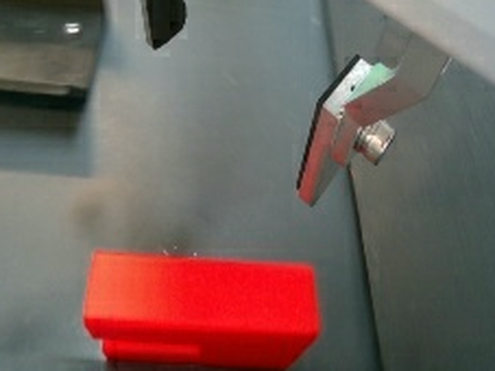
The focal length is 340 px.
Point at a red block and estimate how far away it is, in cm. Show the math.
Location: (142, 308)
Edge pixels: (86, 303), (319, 319)
Apparent span = √((319 − 86)² + (319 − 303)²) = 234 px
Real span ≈ 10.0 cm
Depth = focal length × real span / apparent span = 340 × 10.0 / 234 = 14.5 cm
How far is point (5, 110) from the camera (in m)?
0.261
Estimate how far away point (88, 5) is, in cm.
30.0
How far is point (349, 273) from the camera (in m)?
0.225
